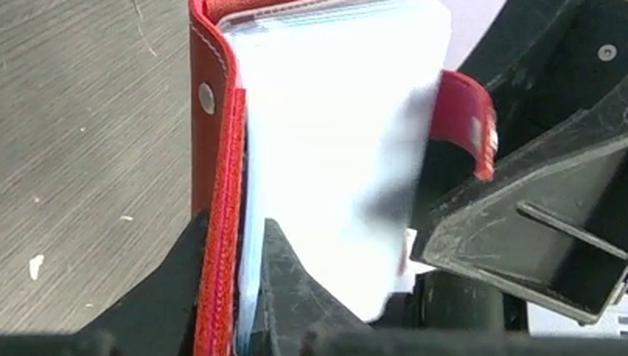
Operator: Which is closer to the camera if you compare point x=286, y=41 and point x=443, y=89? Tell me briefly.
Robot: point x=286, y=41
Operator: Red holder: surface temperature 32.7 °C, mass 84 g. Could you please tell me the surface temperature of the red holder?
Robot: 32.7 °C
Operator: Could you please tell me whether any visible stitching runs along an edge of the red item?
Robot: Yes, there is.
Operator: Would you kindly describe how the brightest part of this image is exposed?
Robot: The white area in the middle is overexposed, so little detail shows there.
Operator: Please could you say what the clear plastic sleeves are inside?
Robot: The clear plastic sleeves are inside a red holder.
